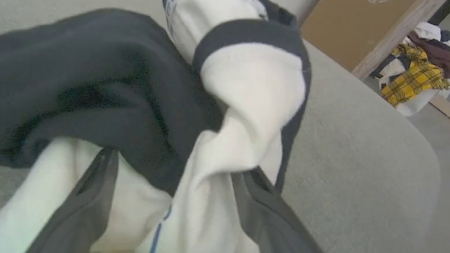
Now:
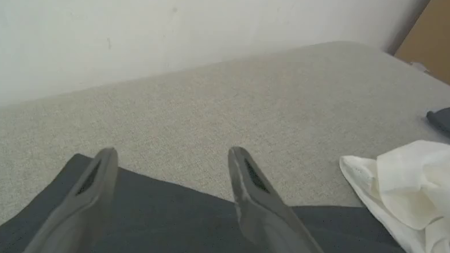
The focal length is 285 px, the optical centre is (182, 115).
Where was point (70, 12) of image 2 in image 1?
out of view
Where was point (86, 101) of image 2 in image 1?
out of view
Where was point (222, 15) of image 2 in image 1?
out of view
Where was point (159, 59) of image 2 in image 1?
out of view
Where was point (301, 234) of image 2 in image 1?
on the gripper
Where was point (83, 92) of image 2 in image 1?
out of view
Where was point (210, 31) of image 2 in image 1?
out of view
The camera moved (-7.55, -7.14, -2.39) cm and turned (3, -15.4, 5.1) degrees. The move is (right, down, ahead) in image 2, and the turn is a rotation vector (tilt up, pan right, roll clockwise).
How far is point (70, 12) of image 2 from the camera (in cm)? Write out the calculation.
In image 1: out of view, so can't triangulate
Depth by eye: about 43.2 cm
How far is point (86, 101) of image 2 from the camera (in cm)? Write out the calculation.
In image 1: out of view, so can't triangulate
Depth by eye: about 36.4 cm
